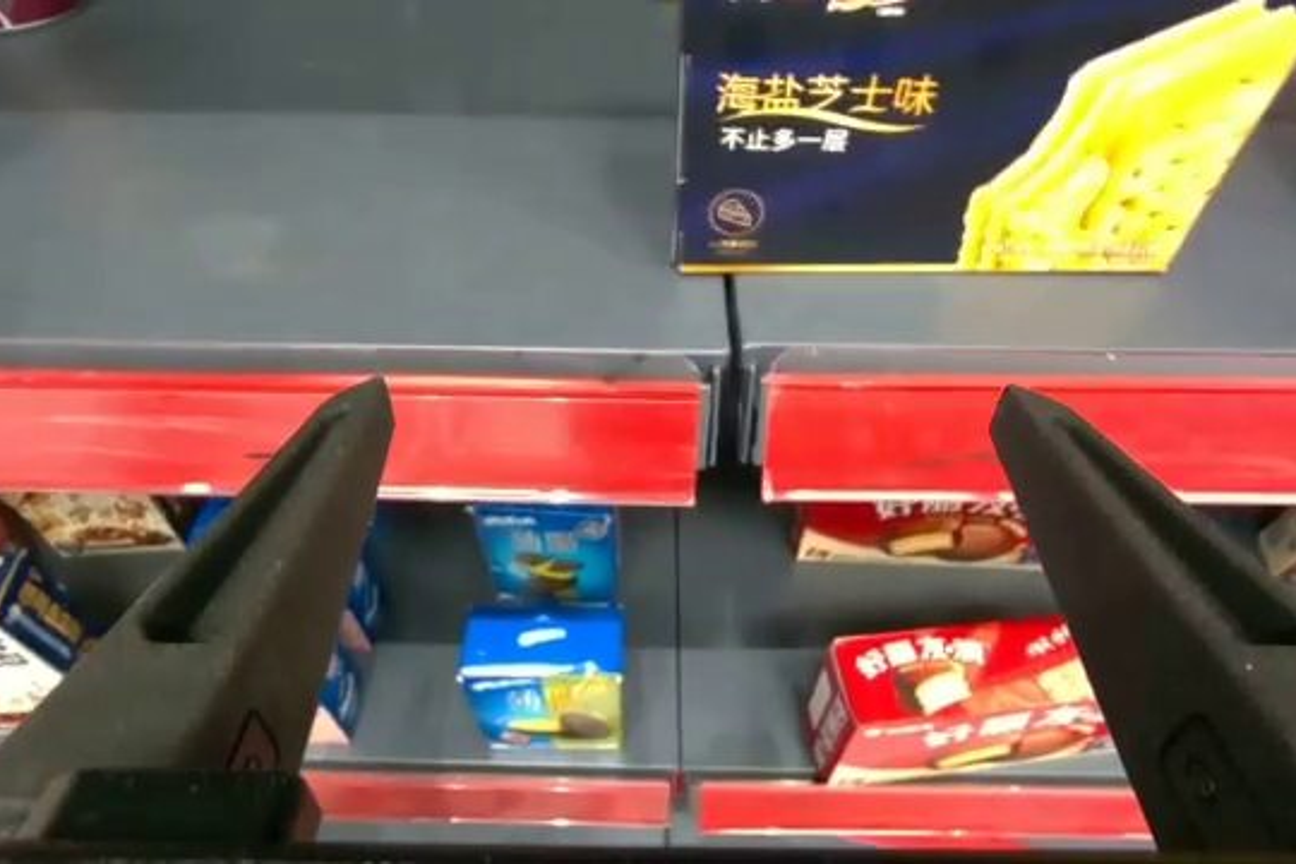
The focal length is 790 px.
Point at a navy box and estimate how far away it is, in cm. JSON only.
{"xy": [982, 133], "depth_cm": 21.2}
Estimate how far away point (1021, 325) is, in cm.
23.0
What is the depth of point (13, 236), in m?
0.275
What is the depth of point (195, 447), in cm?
24.3
